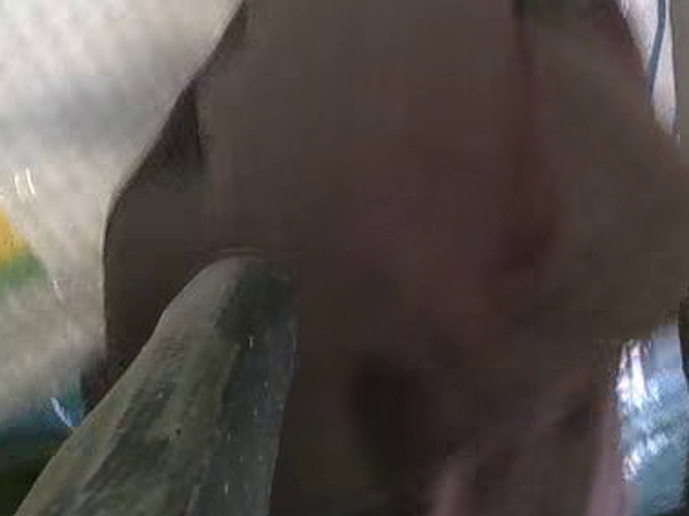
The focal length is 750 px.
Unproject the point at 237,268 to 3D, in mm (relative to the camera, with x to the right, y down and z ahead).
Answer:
(-13, 1, 91)

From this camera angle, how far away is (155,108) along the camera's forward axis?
10.52 inches

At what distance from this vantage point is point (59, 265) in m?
0.29

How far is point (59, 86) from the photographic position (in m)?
0.24

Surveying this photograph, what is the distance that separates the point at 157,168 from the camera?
0.27 m

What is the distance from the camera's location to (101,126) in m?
0.26

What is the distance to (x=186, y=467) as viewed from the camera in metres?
0.06

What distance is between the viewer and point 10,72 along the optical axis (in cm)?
23.0

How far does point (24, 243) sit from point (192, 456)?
0.778 ft

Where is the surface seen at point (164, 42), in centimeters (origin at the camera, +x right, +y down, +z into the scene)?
(-6.0, -7.3, 25.2)

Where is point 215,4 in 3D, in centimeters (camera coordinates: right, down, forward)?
(-4.4, -8.7, 25.4)

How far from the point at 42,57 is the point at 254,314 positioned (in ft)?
0.60

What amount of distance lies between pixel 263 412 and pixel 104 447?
1.9 centimetres

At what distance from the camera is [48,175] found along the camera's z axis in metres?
0.26

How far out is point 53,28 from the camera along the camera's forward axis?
22.8 centimetres
